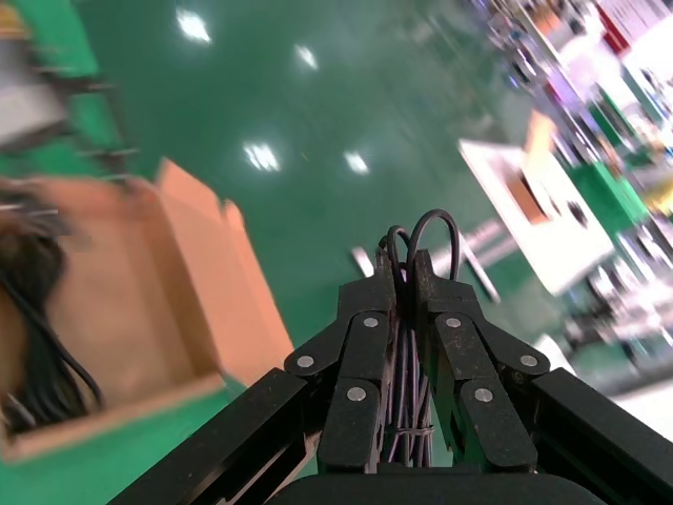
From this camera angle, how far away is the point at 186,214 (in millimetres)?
571

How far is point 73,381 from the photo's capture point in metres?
0.42

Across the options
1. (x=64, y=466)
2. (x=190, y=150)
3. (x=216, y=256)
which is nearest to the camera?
(x=64, y=466)

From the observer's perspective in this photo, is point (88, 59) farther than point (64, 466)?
Yes

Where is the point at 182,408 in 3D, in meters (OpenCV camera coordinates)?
(-0.156, 0.160, 0.478)

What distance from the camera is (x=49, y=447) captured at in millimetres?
365

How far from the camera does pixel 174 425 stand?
1.523 ft

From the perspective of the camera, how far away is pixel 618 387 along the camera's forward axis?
6.171ft

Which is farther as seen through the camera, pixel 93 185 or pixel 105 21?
pixel 105 21

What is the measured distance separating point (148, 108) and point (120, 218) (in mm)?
238

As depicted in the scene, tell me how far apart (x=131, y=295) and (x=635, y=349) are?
93.76 inches

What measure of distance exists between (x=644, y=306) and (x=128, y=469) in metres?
1.96

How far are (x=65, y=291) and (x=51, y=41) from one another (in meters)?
0.38

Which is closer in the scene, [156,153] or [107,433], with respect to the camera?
[107,433]

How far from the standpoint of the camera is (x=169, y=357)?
486mm

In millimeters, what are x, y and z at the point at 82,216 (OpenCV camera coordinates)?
(-276, -40, 522)

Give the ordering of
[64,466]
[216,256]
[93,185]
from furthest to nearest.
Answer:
[216,256] > [93,185] > [64,466]

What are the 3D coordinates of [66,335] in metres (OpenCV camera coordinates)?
(-0.250, 0.077, 0.443)

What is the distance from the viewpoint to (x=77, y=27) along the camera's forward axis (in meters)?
0.68

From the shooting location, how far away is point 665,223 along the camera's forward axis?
12.029 feet

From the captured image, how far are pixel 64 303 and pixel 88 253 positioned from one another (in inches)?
2.56

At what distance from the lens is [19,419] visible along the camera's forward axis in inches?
15.21

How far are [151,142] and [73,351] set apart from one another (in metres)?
0.34
